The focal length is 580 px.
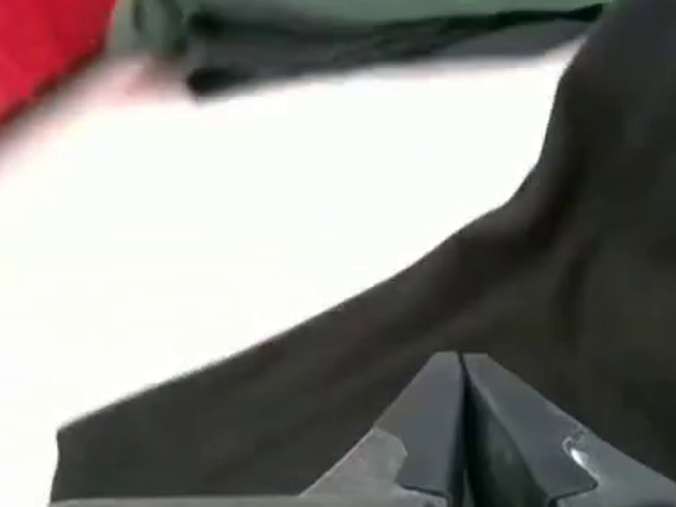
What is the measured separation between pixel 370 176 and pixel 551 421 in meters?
0.20

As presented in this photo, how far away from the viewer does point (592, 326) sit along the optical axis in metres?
0.18

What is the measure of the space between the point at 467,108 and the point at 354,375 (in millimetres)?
138

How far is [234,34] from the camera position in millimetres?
363

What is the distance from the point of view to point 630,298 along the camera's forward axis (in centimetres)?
18.1

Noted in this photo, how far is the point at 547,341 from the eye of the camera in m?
0.18

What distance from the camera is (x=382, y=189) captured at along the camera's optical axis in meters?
0.25

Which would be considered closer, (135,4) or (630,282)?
(630,282)

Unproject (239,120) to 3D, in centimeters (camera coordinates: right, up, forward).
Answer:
(-5.4, 7.4, 33.8)

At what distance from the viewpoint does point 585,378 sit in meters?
0.17

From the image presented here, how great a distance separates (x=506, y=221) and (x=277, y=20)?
0.671 feet

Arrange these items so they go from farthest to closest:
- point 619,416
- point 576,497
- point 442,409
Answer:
point 619,416 → point 442,409 → point 576,497

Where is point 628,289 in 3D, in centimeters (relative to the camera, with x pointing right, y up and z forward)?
(9.7, -1.2, 18.3)

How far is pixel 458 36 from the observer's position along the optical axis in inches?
11.97

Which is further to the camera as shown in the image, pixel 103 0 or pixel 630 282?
pixel 103 0

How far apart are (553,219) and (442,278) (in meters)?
0.05

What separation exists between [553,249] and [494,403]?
5.49 inches

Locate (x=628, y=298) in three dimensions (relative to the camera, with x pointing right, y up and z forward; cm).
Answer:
(9.6, -1.5, 18.1)

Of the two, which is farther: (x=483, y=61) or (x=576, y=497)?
(x=483, y=61)

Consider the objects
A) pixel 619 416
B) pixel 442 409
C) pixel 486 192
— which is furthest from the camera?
pixel 486 192

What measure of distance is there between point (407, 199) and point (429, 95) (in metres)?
0.07

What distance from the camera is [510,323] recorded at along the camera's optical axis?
19.3 centimetres

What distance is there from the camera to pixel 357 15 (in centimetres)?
32.2
